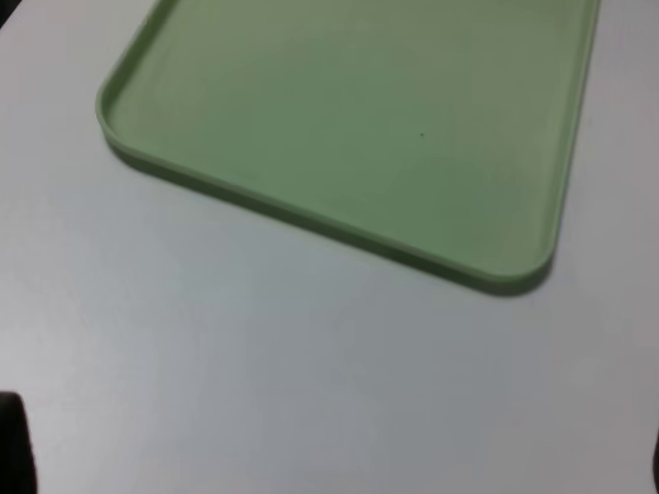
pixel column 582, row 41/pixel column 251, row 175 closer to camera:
pixel column 251, row 175
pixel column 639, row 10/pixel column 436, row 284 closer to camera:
pixel column 436, row 284
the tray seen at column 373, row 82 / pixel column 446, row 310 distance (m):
0.15
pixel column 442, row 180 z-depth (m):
0.43
